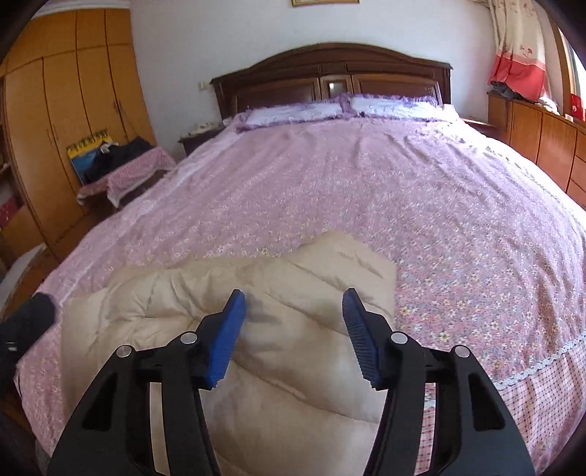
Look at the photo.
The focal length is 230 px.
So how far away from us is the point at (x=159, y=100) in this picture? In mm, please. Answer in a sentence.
The distance from the camera to the point at (x=159, y=100) is 1687 mm.
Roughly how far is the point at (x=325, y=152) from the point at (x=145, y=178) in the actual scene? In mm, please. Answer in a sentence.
Taking depth into account, the point at (x=325, y=152) and the point at (x=145, y=178) are 1351 mm apart.
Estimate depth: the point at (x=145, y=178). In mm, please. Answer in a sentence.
The distance between the camera and the point at (x=145, y=178) comes out to 1340 mm.
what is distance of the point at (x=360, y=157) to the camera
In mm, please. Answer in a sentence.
The point at (x=360, y=157) lies at roughly 578 mm from the camera.
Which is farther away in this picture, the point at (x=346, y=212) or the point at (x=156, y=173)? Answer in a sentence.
In terms of distance to the camera, between the point at (x=346, y=212) and the point at (x=156, y=173) the larger belongs to the point at (x=156, y=173).
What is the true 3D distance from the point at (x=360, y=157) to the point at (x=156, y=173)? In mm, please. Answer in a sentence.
Taking depth into account, the point at (x=360, y=157) and the point at (x=156, y=173) are 1503 mm apart.
